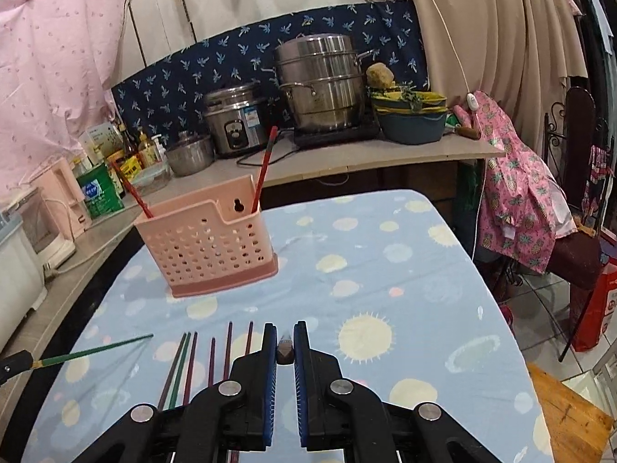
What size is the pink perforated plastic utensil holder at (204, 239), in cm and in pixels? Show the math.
Real size ≈ 16.0 cm
Edge pixels: (190, 192), (220, 290)
Size in pixels = sqrt((220 - 190)^2 + (290 - 192)^2) = 102 px
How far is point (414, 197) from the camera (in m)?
0.533
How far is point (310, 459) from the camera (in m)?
0.210
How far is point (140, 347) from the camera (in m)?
0.372
